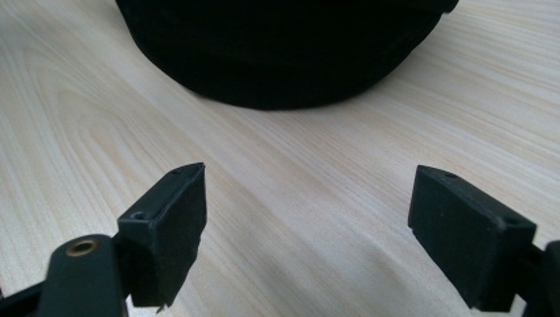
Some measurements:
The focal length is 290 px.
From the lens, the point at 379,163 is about 14.4cm away.
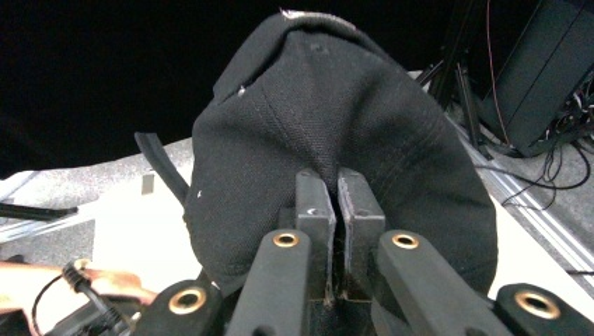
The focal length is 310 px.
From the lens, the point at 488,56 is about 127.0cm away.
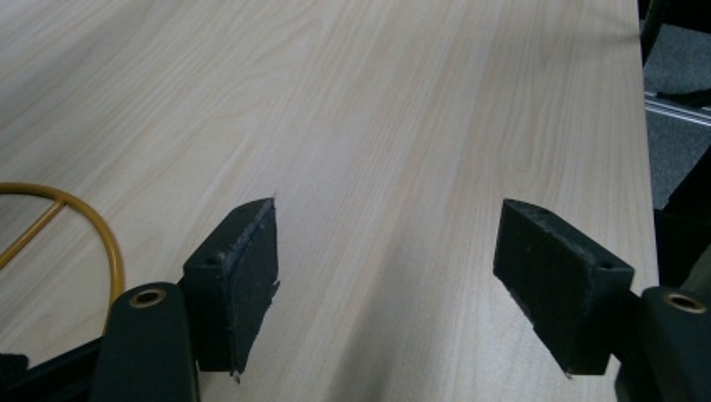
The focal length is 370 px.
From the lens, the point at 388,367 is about 15.2cm away.
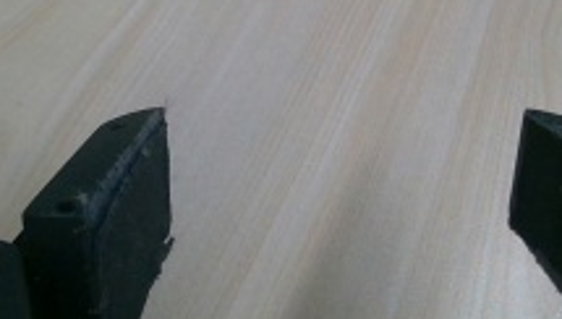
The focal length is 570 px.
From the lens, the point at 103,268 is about 7.3cm away.
